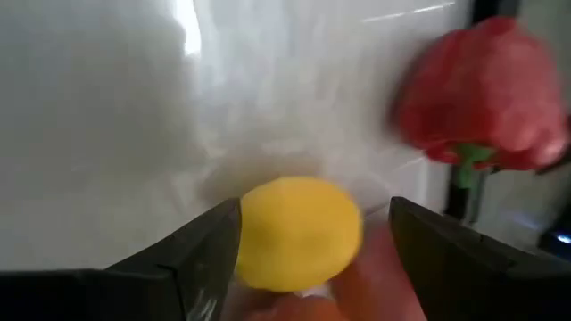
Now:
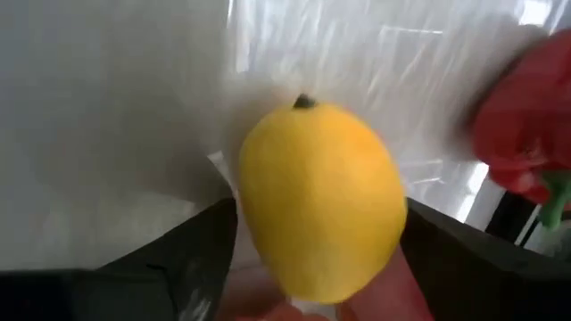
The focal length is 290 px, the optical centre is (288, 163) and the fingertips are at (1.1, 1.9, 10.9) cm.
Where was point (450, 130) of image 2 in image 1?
[380, 126]
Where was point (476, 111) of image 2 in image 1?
[395, 109]
